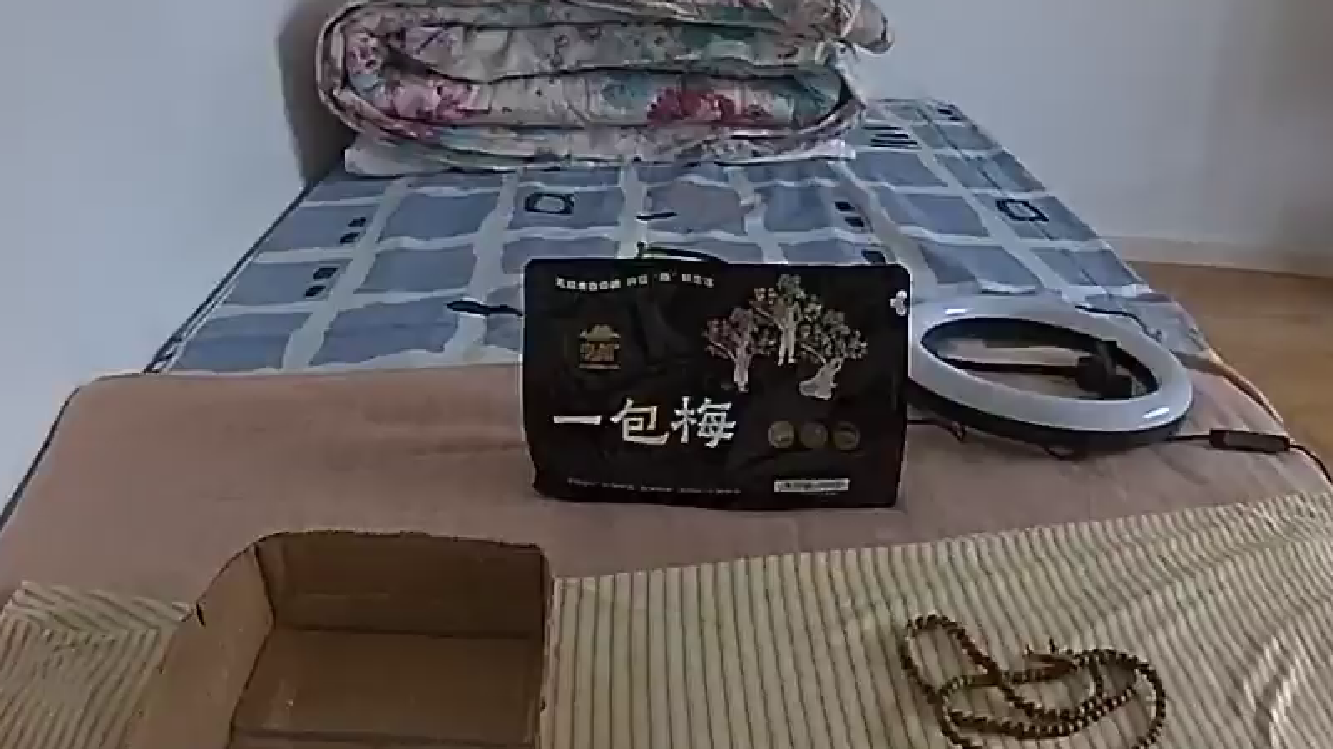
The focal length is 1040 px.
**Taking the black snack bag near x=746, y=387 as the fixed target, in which direction, right or left, must the cardboard box near x=365, y=681 travel within the frame?**
Right.

**Judging by the image, which way, down or up, should the black snack bag near x=746, y=387 go to reach the cardboard box near x=365, y=681?**
Down.

**Is the black snack bag near x=746, y=387 narrow enough for the jaws at an opening of 0.2 metres? Yes or no?**
Yes.

